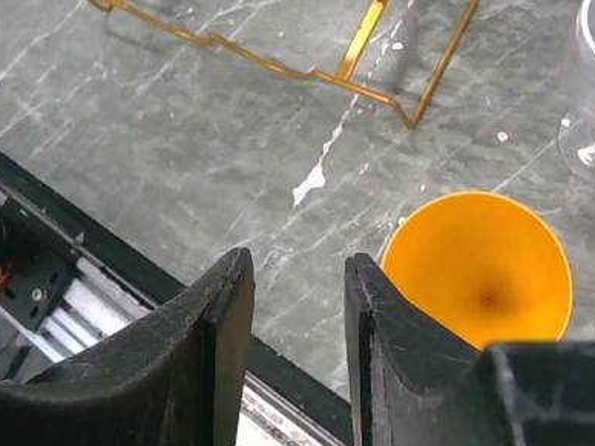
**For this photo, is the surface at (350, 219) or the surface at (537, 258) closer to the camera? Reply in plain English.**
Comparing how far the surface at (350, 219) and the surface at (537, 258) are from the camera, the nearer is the surface at (537, 258).

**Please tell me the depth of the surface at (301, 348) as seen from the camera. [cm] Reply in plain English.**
The scene depth at the surface at (301, 348) is 46.1 cm.

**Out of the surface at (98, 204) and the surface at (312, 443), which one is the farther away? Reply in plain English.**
Comparing how far the surface at (98, 204) and the surface at (312, 443) are from the camera, the farther is the surface at (98, 204).

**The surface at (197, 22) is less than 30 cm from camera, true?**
Nope

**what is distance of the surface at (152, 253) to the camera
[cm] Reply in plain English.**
The z-distance from the camera to the surface at (152, 253) is 52.6 cm.

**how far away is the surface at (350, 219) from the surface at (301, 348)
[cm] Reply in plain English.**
The vector from the surface at (301, 348) to the surface at (350, 219) has a length of 10.4 cm.

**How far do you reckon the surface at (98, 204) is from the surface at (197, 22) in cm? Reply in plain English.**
Taking depth into account, the surface at (98, 204) and the surface at (197, 22) are 19.0 cm apart.

